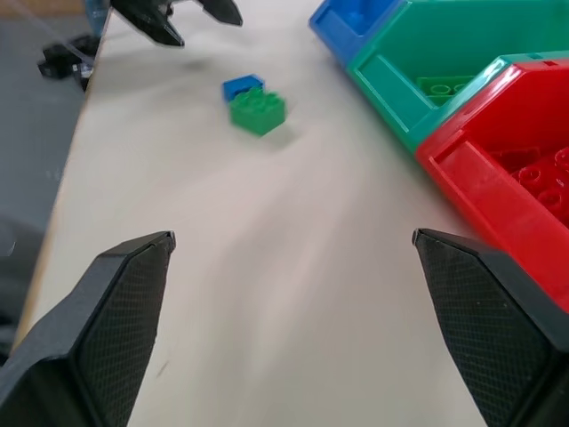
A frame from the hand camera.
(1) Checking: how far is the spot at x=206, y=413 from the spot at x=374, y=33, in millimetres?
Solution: 277mm
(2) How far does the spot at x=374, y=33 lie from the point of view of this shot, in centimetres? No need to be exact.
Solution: 27cm
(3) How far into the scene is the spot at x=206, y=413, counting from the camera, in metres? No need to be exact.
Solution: 0.13m
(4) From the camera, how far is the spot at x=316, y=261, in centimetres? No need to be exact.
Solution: 18cm
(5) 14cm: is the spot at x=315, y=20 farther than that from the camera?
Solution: Yep
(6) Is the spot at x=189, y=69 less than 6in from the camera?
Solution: Nope
